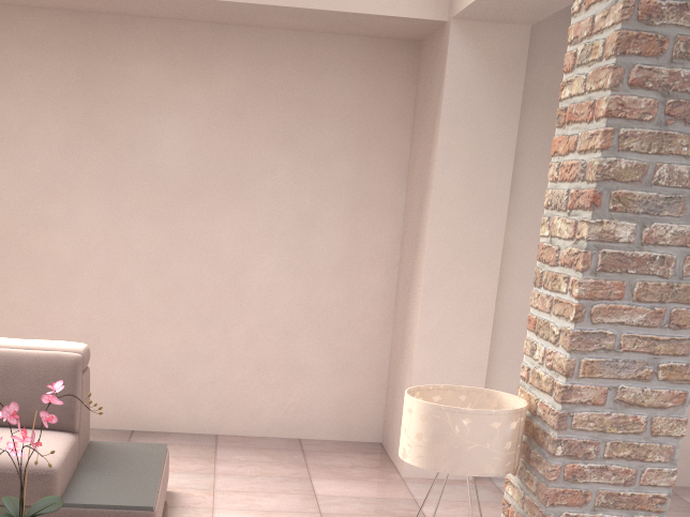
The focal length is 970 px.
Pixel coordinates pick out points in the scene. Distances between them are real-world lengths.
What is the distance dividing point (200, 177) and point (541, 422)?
10.3 ft

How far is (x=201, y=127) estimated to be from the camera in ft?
18.6

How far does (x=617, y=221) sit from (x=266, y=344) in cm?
323

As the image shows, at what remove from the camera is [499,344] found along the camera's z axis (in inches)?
206

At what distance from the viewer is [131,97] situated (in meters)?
5.61

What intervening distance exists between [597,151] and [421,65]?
9.57 ft

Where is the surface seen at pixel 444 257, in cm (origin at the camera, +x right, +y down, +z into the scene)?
(50, 1, 509)

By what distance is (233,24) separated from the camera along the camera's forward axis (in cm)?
562

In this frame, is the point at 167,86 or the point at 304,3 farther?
the point at 167,86

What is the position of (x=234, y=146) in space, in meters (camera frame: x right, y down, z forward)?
(-0.62, -0.59, 5.69)

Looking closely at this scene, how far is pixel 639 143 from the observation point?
9.30 feet

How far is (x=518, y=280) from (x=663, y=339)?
7.68ft

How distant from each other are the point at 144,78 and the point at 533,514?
3.56 metres

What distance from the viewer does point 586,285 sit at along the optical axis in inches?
112

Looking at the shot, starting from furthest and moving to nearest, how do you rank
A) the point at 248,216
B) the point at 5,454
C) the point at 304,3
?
the point at 248,216 > the point at 304,3 > the point at 5,454

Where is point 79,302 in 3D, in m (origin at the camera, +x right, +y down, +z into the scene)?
(-1.52, 0.24, 5.63)

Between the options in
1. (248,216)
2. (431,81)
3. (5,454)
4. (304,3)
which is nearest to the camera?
(5,454)

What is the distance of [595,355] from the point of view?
9.42 ft

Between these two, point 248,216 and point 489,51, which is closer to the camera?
point 489,51

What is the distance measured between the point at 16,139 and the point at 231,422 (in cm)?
194

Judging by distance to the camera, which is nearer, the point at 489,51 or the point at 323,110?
the point at 489,51

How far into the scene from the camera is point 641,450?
2.90 m

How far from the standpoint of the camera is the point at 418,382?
5118mm
